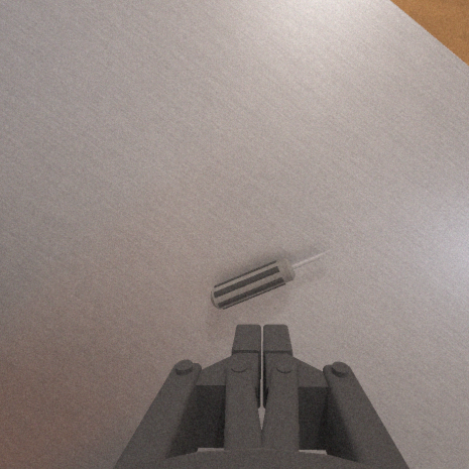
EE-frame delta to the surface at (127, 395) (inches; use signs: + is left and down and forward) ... [4.9, 4.8, 4.7]
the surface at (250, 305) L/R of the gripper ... left
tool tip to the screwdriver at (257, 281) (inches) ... 3.8
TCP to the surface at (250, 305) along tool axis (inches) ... 4.6
